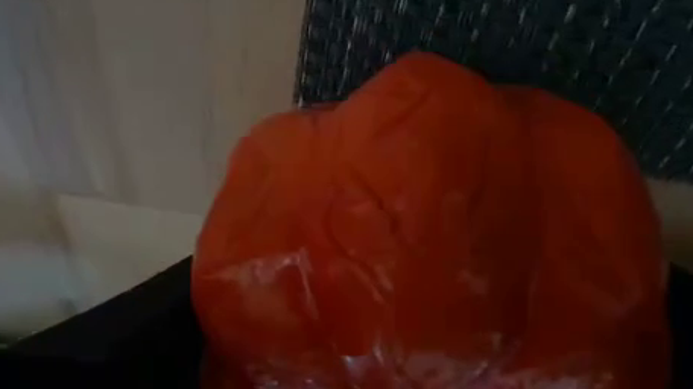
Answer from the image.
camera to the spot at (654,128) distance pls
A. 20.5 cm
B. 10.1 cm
B.
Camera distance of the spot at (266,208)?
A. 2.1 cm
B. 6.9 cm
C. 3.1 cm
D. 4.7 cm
B.
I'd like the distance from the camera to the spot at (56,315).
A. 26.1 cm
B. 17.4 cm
B.
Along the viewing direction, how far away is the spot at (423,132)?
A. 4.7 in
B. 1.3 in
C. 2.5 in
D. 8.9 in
C.
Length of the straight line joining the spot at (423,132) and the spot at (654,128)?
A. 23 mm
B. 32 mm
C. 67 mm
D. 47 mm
C.
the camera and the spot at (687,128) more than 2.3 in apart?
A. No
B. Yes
B.
